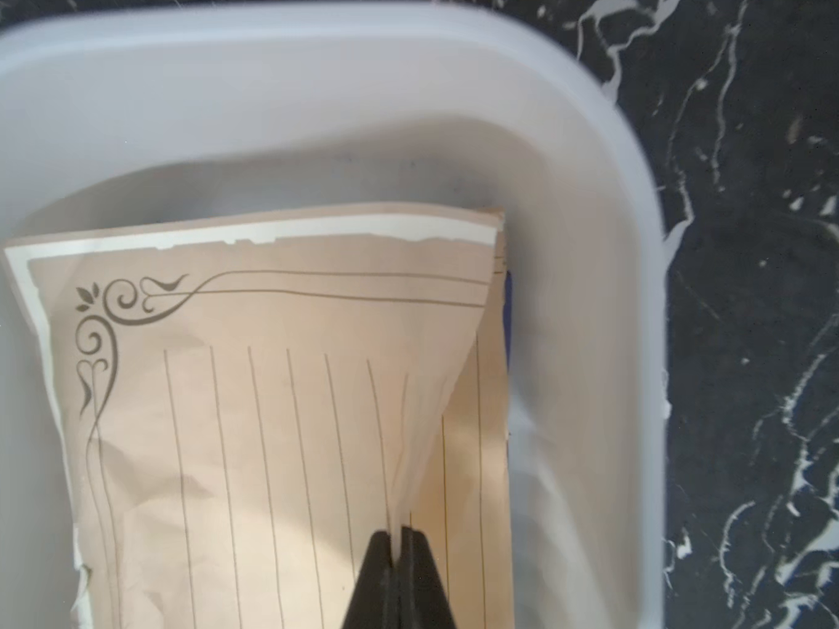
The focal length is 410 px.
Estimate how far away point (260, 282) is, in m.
0.111
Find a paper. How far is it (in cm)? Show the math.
Pixel: (261, 353)
Edge pixels: (64, 451), (505, 440)
Apparent span = √((505 - 64)² + (451 - 440)²) = 441 px
True span ≈ 13.2 cm
Distance = focal length × true span / apparent span = 410 × 13.2 / 441 = 12.3 cm
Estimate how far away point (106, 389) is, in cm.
11.4
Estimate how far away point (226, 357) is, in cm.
11.4
